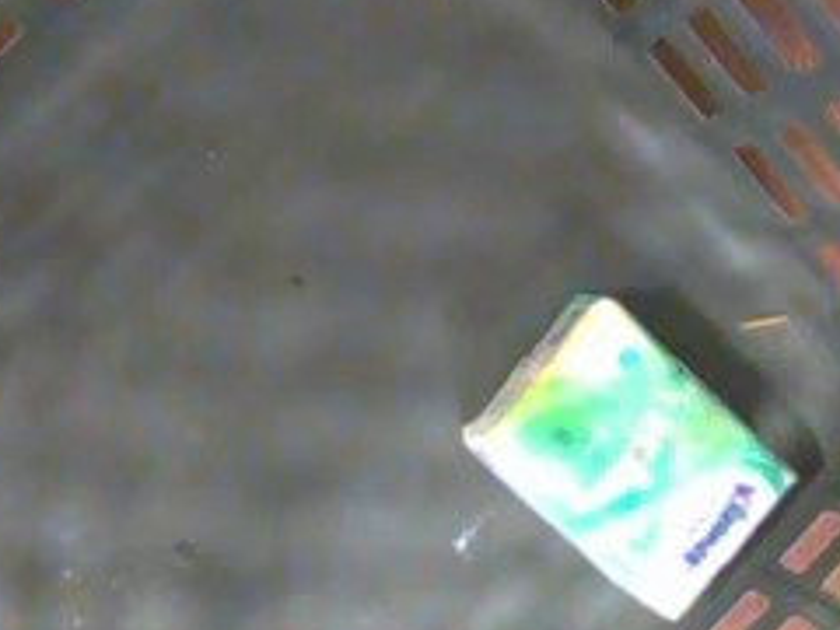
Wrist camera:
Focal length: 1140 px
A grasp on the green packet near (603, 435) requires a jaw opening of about 5 cm.
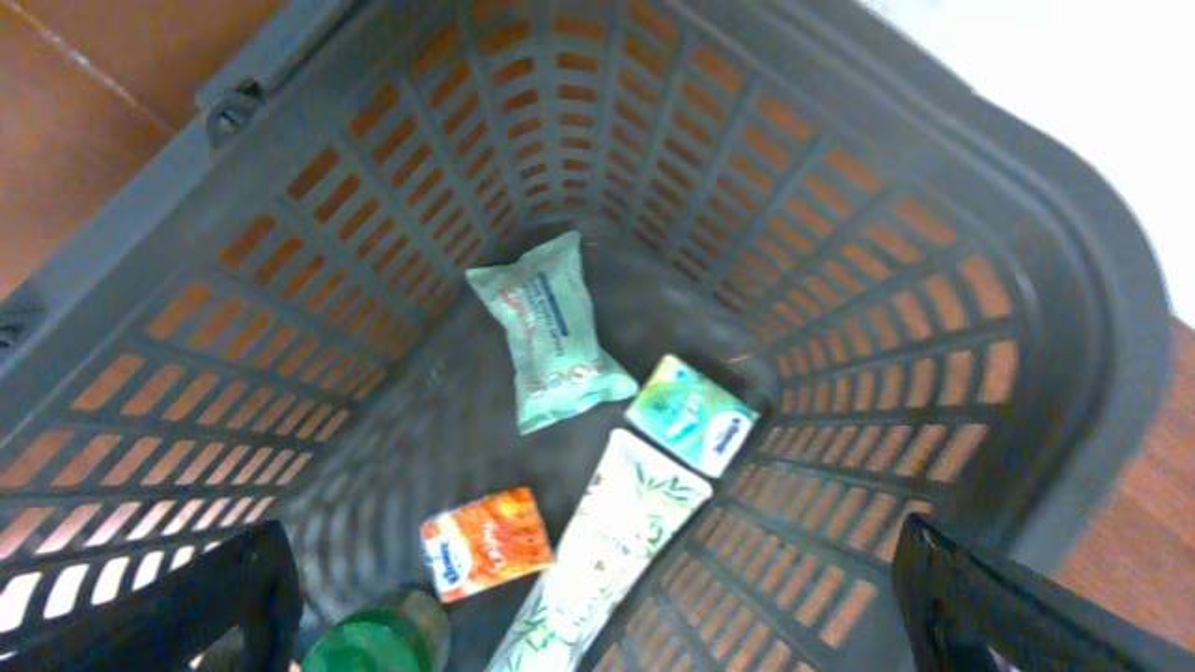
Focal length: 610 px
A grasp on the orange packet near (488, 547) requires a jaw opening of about 5 cm.
